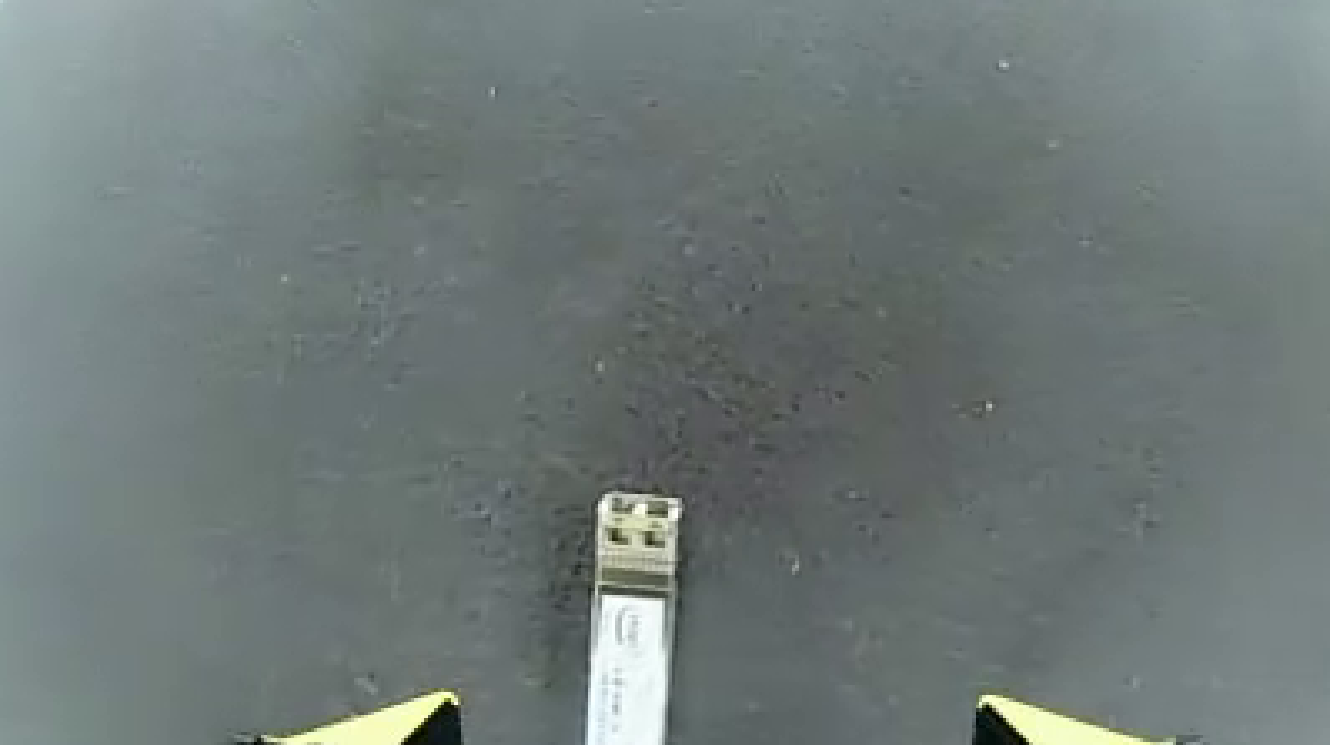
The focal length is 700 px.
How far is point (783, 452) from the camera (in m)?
0.127
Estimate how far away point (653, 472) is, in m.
0.127
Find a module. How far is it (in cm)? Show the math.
Location: (633, 683)
Edges: (591, 642), (674, 647)
Size in the image = sqrt((674 - 591)^2 + (647 - 642)^2) = 83 px
True size: about 1.5 cm
Depth = focal length * true size / size in the image = 700 * 1.5 / 83 = 12.7 cm
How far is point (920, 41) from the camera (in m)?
0.130
